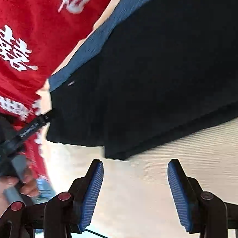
The camera depth at the red blanket at (15,2) is 9.9 in.
The camera depth at the spot at pixel (21,144) is 9.9 in.
The camera depth at the spot at pixel (131,135) is 7.5 in.
